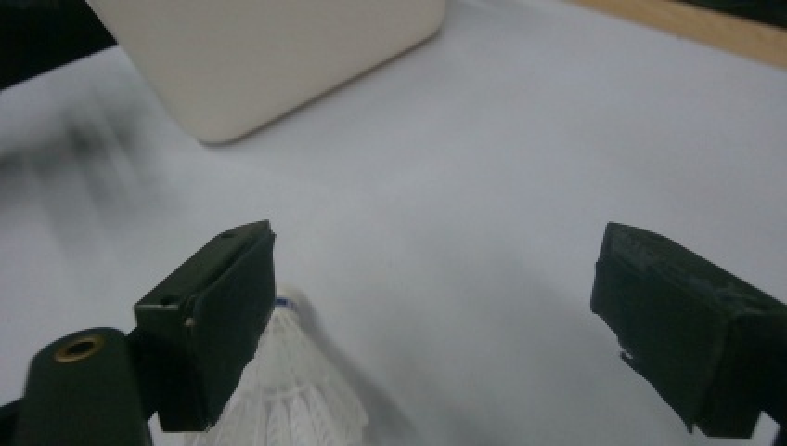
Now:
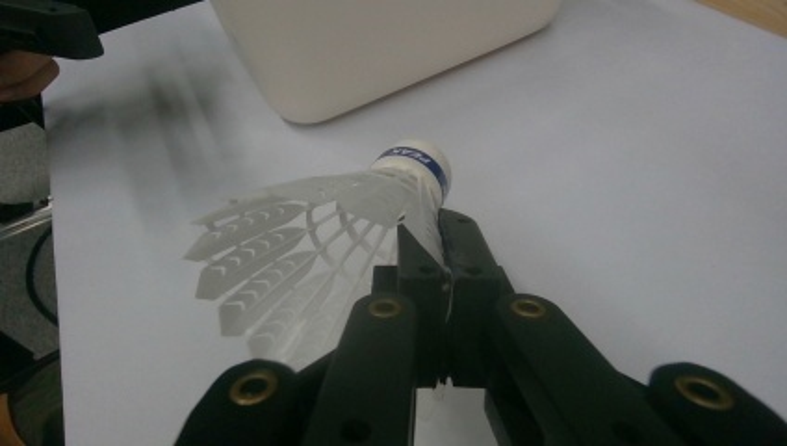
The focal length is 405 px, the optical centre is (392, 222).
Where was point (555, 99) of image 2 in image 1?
[448, 92]
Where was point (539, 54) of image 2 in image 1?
[432, 57]
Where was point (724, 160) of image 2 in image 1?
[593, 124]
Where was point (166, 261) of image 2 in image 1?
[88, 285]
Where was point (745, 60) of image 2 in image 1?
[604, 42]
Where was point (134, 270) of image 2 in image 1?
[55, 299]
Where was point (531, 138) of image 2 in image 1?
[428, 128]
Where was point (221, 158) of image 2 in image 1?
[141, 185]
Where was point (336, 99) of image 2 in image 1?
[245, 115]
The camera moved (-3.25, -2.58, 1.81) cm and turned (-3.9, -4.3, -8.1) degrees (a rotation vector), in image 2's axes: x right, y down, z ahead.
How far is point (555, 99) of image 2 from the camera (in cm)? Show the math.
Match in image 1: (448, 92)
Lens distortion: small
With the camera's turn undone = (448, 92) rotated by (3.9, 4.3, 8.1) degrees = (502, 71)
Disparity in x = 502 - 555 = -53 px
Pixels from centre = 502 - 392 = 110 px
Depth = (focal length * move right - pixels from centre * move ahead) / disparity = (405 * (-3.25) - 110 * 1.81) / (-53) = (-1316.25 - 199.1) / (-53) = -1515.35 / (-53) = 28.6 cm
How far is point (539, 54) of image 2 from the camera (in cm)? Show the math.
Match in image 1: (432, 57)
Lens distortion: small
With the camera's turn undone = (432, 57) rotated by (3.9, 4.3, 8.1) degrees = (491, 32)
Disparity in x = 491 - 539 = -48 px
Pixels from centre = 491 - 392 = 99 px
Depth = (focal length * move right - pixels from centre * move ahead) / disparity = (405 * (-3.25) - 99 * 1.81) / (-48) = (-1316.25 - 179.19) / (-48) = -1495.44 / (-48) = 31.2 cm
